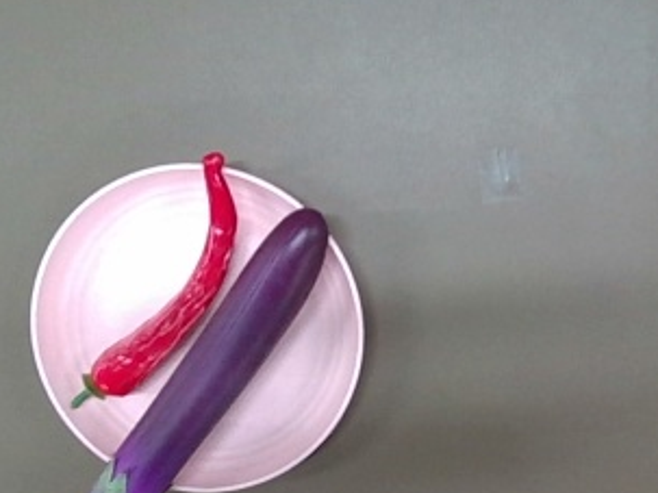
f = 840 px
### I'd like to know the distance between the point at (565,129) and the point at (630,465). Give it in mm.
213 mm

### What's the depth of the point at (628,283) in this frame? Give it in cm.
49.6 cm

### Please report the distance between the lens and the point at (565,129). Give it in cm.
49.5 cm

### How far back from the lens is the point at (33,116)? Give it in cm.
53.5 cm

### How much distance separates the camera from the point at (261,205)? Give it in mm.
509 mm

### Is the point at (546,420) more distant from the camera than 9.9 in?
yes

